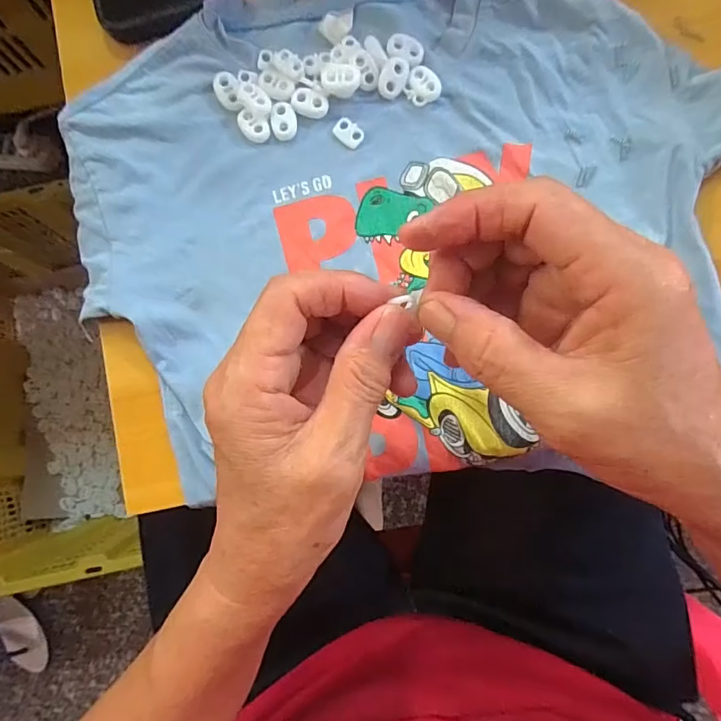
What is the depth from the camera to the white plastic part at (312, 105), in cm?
28.7
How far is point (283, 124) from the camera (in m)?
0.286
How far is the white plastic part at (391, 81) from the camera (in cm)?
28.7
